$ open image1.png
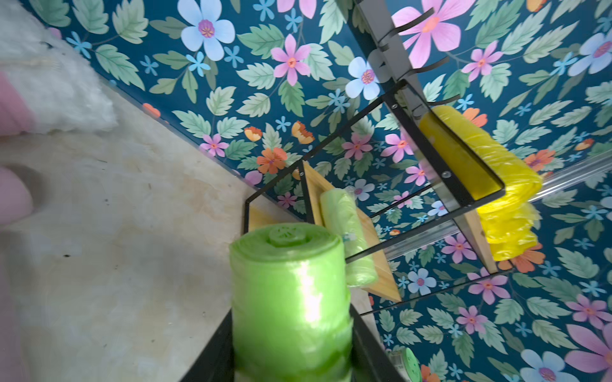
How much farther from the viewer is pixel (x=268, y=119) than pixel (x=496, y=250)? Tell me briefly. Something like 15.8 cm.
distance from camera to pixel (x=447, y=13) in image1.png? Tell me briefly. 35.1 cm or so.
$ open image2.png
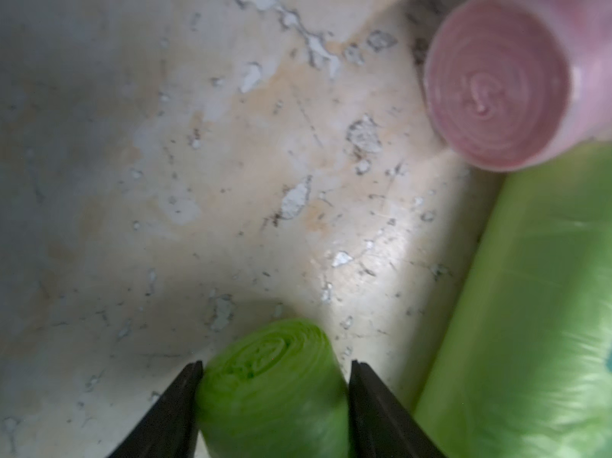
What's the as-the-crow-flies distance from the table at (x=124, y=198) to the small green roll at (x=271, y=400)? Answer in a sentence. My estimate is 8.7 cm.
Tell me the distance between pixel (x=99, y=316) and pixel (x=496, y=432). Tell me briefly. Roughly 14.8 cm in a straight line.
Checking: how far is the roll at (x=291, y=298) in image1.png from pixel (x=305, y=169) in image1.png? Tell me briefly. Close to 33.2 cm.
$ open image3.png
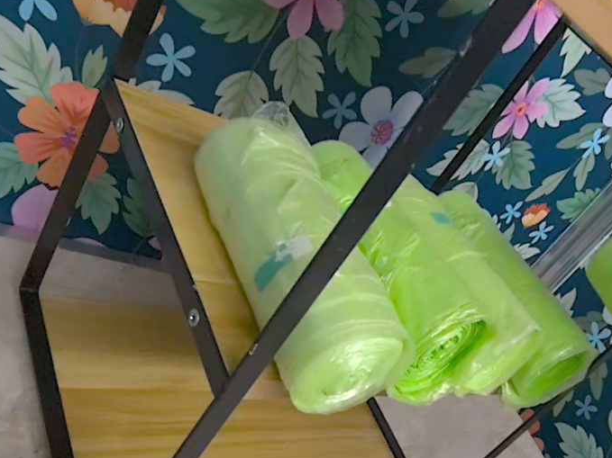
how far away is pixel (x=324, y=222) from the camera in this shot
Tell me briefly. Roughly 26.4 cm.
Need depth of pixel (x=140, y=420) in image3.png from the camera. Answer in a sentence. The camera is 40.4 cm from pixel (x=140, y=420) in image3.png.
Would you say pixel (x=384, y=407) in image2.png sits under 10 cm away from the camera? Yes
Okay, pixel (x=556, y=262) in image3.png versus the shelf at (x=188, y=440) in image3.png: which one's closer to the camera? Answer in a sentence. The shelf at (x=188, y=440) in image3.png is closer to the camera.
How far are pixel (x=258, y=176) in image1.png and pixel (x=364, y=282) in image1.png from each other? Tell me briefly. About 37.5 cm, straight-line.
